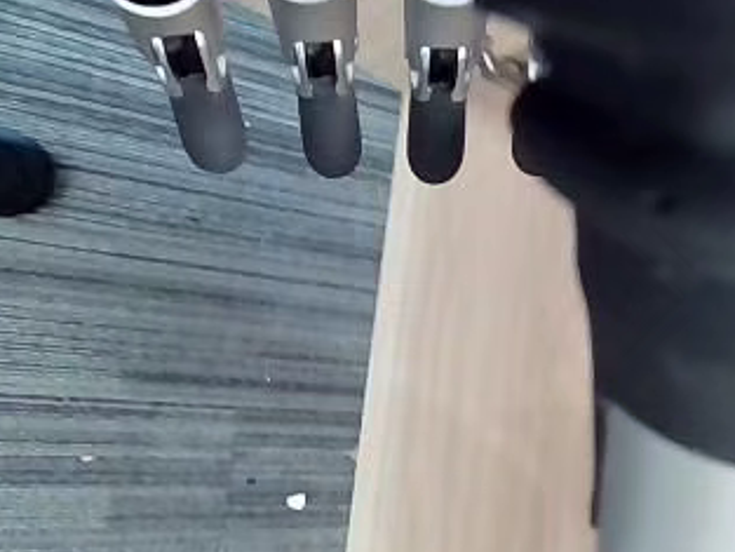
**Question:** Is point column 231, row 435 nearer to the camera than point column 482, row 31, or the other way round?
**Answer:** Point column 482, row 31

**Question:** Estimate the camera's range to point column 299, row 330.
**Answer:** 25.7 inches

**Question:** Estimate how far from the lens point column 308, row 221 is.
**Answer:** 25.9 inches

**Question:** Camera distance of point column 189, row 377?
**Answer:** 24.1 inches

